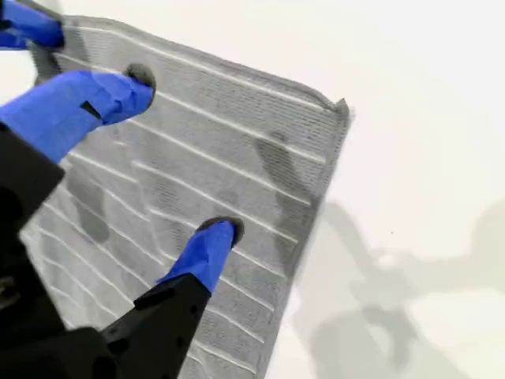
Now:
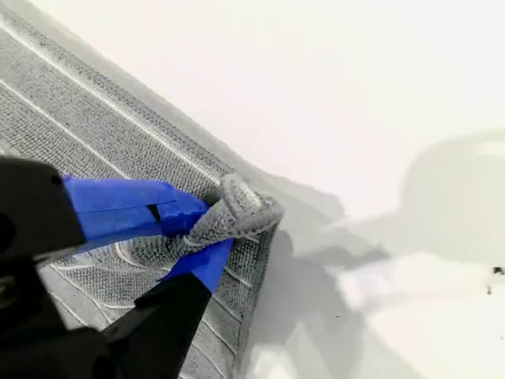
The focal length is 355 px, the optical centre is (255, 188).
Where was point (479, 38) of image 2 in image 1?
out of view
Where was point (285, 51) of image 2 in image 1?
out of view
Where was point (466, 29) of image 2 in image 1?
out of view
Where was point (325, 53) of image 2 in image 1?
out of view
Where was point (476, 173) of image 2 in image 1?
out of view
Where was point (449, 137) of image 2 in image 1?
out of view
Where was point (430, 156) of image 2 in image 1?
out of view
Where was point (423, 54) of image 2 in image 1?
out of view
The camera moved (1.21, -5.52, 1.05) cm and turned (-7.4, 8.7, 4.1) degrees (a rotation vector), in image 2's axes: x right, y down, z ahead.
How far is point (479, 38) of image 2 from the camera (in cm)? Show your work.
In image 1: out of view, so can't triangulate
Depth ≈ 11.5 cm
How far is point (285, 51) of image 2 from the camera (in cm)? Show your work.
In image 1: out of view, so can't triangulate
Depth ≈ 13.5 cm
